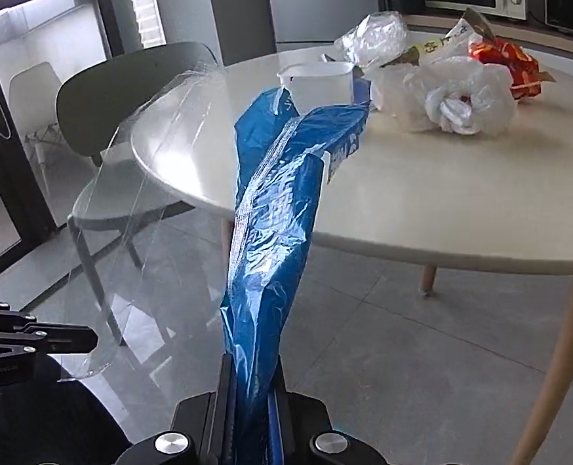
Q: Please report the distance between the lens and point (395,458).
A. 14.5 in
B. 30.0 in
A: B
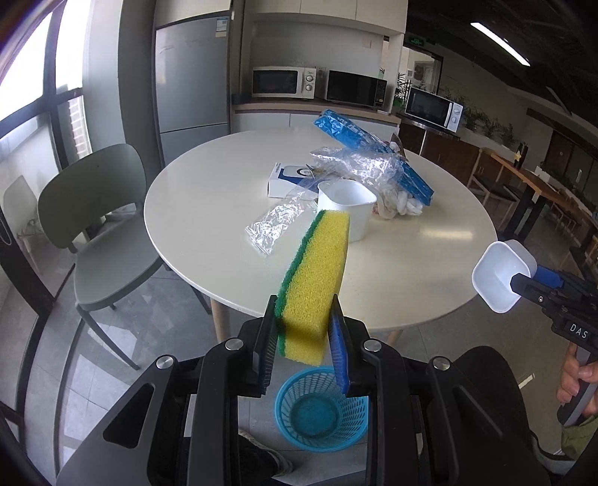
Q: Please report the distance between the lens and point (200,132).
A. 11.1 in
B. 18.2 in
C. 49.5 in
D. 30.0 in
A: C
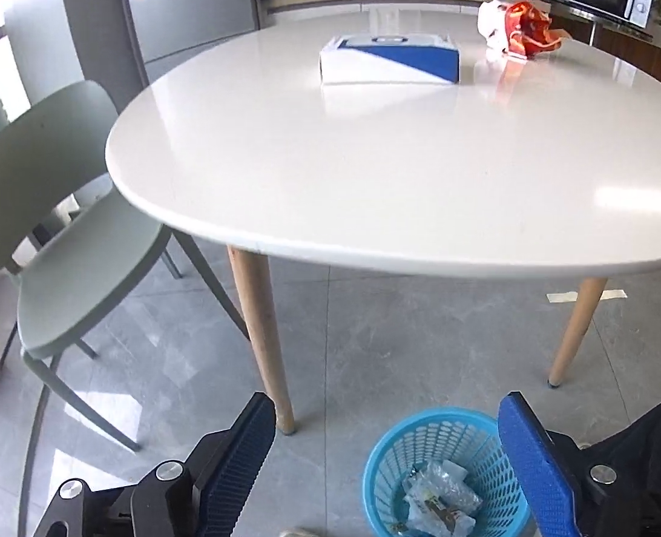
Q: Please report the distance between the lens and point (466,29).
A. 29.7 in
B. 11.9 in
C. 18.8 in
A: C
